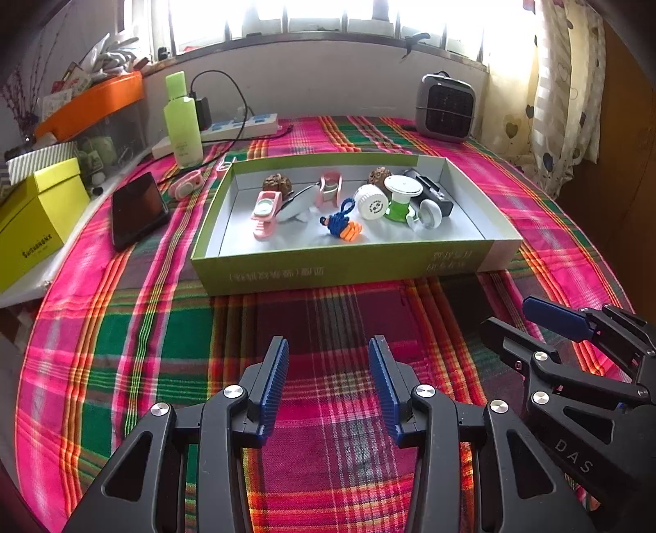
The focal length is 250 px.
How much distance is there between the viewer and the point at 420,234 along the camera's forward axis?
8.10 inches

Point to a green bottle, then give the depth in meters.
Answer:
(182, 121), 0.264 meters

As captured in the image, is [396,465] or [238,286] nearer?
[396,465]

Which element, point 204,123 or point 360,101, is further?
point 360,101

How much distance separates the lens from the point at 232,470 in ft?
0.150

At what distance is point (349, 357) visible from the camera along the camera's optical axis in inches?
5.43

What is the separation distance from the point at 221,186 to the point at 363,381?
0.618 feet

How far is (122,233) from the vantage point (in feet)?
0.665

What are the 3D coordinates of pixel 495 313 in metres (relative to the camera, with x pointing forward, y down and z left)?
(0.155, 0.025, -0.123)

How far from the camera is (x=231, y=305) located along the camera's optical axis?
0.522 ft

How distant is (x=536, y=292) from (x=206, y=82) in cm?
72.0

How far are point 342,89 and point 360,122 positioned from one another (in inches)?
6.09

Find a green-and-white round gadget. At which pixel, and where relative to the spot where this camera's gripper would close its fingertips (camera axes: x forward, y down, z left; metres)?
[399,197], offset (0.070, -0.104, -0.061)

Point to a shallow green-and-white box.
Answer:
(340,269)

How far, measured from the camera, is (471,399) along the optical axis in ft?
0.382

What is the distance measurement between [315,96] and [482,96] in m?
0.509

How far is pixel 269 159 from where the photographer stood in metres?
0.231

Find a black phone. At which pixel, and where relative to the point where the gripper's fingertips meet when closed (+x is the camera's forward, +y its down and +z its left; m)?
[137, 207], offset (0.100, -0.120, 0.228)

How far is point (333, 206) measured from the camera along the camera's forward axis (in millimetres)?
229

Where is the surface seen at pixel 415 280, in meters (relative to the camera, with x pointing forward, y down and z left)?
(0.173, 0.001, -0.063)

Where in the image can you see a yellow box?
(37, 217)

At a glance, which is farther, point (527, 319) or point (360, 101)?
point (360, 101)

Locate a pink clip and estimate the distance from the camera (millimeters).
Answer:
[186, 185], 247 millimeters
